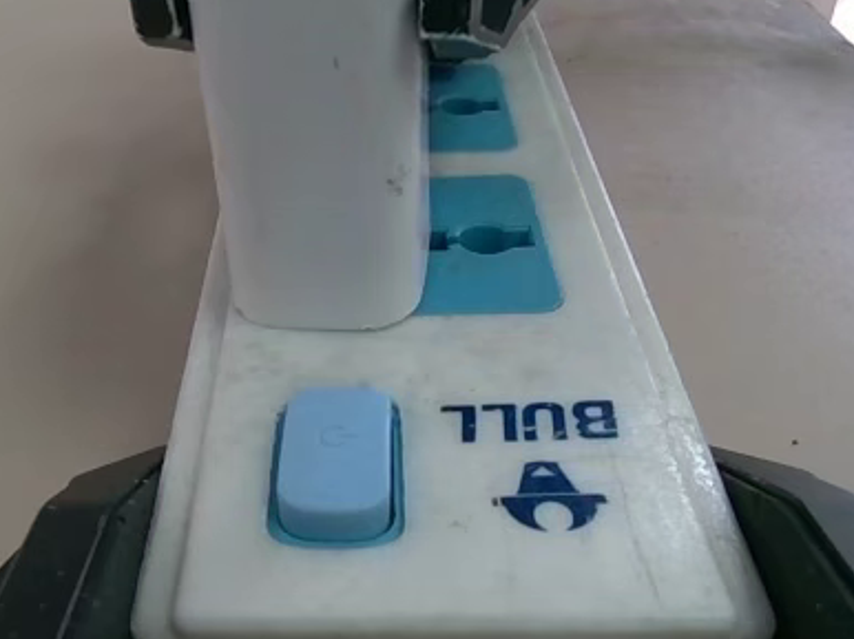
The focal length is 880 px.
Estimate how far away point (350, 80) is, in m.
0.081
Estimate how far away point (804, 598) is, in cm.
7.4
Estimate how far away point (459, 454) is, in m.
0.091
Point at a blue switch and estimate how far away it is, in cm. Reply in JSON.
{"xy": [337, 474], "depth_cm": 8.5}
